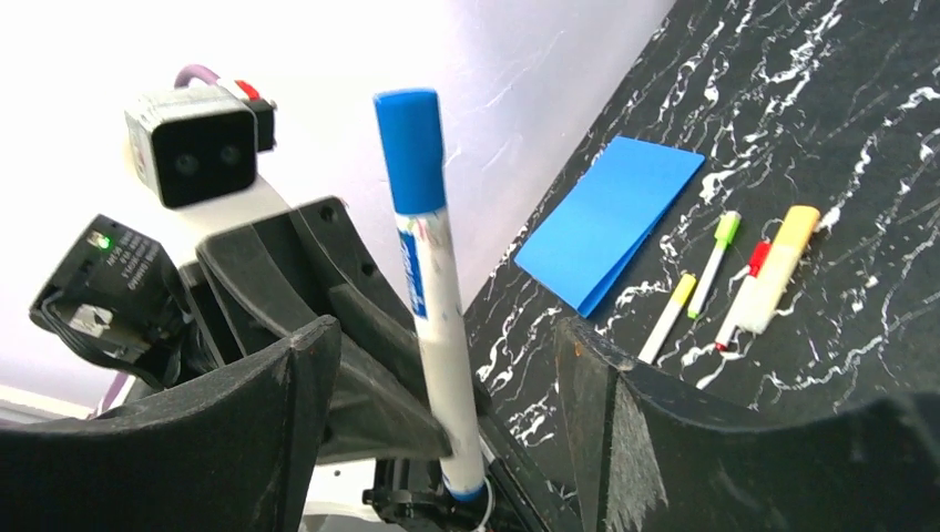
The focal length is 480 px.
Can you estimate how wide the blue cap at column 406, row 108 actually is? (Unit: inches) Around 0.6 inches, I'd say.
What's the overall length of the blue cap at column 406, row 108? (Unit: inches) Estimated 1.2 inches.
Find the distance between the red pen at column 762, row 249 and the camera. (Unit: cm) Roughly 42.3 centimetres.
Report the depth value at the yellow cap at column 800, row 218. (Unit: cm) Close to 40.5 centimetres.
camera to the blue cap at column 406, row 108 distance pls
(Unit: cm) 11.5 centimetres, roughly.
